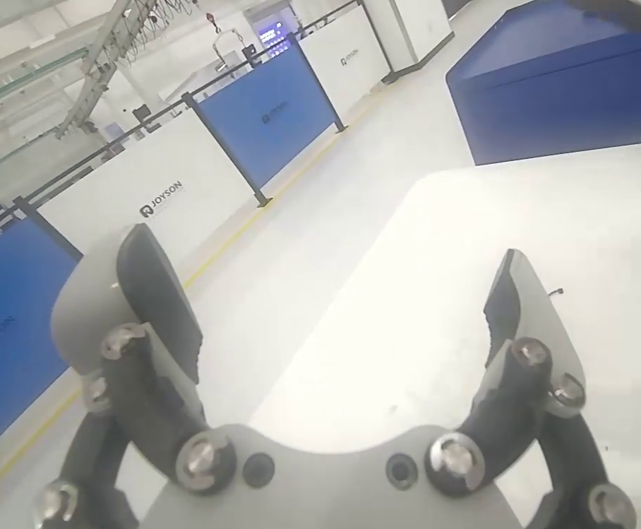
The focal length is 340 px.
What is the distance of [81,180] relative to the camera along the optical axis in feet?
7.850

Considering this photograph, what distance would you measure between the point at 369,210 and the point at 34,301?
7.612 feet

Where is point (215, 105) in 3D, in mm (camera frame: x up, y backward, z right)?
(1417, -2935, -941)

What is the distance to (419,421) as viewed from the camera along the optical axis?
0.346m

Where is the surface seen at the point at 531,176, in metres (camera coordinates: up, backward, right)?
(0.141, -0.518, 0.344)

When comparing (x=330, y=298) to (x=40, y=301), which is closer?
(x=330, y=298)

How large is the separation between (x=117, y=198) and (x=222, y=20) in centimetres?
457.7

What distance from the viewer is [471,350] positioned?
1.213 feet

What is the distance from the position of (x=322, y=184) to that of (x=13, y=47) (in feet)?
18.734

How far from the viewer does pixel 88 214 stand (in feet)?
8.034

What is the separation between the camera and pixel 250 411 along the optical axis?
4.658 feet

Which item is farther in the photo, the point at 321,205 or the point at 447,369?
the point at 321,205

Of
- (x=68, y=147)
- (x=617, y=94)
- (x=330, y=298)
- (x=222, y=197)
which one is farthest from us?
(x=68, y=147)

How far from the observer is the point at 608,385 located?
0.275 metres

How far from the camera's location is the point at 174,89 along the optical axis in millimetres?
6158

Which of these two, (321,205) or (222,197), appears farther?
(222,197)

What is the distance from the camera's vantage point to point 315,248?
2126 mm

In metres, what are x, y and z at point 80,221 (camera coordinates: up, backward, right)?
(0.306, -2.422, -1.726)

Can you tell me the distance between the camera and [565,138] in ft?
1.848

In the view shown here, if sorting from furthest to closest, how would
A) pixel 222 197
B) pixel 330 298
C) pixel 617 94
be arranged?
1. pixel 222 197
2. pixel 330 298
3. pixel 617 94

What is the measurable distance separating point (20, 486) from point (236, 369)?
149.4 centimetres

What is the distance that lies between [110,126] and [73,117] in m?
0.712

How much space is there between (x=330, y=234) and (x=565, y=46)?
1.720 meters
